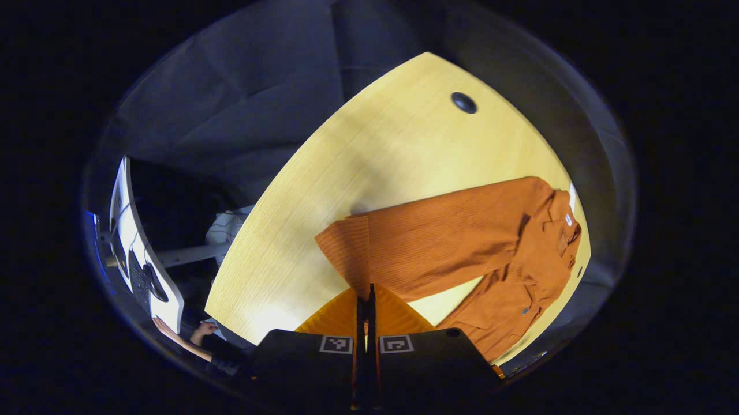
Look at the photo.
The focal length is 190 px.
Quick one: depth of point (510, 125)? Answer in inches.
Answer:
9.2
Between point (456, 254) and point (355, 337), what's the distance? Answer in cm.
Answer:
20.1
